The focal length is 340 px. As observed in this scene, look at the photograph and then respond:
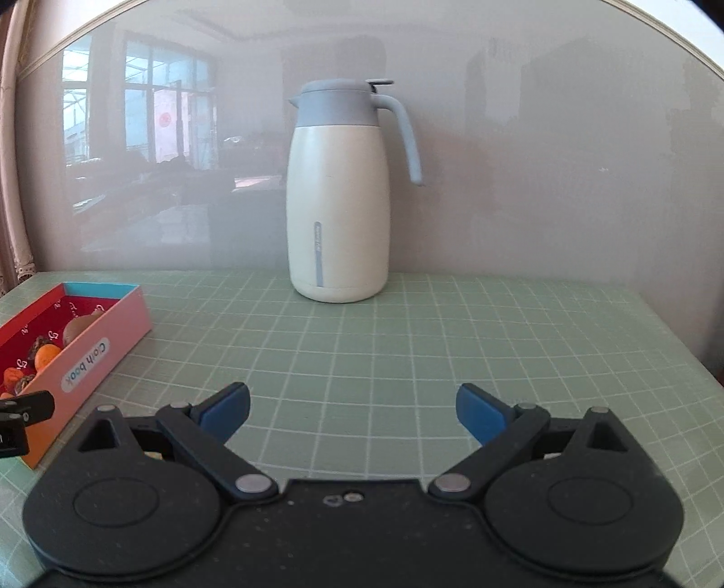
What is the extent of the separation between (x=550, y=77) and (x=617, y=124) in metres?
0.143

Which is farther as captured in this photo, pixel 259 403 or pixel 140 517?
pixel 259 403

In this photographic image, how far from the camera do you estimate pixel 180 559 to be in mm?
34

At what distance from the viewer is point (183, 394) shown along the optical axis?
0.258 meters

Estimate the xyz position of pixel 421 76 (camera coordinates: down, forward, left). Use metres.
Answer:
(-0.319, 0.377, -0.090)

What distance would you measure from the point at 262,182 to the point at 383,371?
33.9 centimetres

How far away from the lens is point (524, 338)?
336mm

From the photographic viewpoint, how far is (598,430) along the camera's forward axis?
0.073 m

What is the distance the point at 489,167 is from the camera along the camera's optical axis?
42.5 cm

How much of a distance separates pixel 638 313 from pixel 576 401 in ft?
0.922

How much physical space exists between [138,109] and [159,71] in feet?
0.250

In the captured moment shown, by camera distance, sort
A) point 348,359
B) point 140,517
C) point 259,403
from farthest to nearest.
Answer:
1. point 348,359
2. point 259,403
3. point 140,517

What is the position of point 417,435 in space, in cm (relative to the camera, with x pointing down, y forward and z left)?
(9.1, 22.9, -4.5)

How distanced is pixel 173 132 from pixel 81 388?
41.6 cm

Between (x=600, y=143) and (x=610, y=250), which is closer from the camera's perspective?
(x=600, y=143)

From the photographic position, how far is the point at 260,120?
423 mm

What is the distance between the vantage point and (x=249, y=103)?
41.1cm

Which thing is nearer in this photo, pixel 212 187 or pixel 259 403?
pixel 259 403

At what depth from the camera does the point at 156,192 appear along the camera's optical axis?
480mm

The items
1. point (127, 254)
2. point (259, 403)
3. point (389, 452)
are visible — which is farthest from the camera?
point (127, 254)

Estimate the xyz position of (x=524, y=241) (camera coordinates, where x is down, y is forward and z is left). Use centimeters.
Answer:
(-10.4, 46.6, -25.8)

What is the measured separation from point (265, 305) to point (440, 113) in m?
0.348

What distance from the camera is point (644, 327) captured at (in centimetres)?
34.5
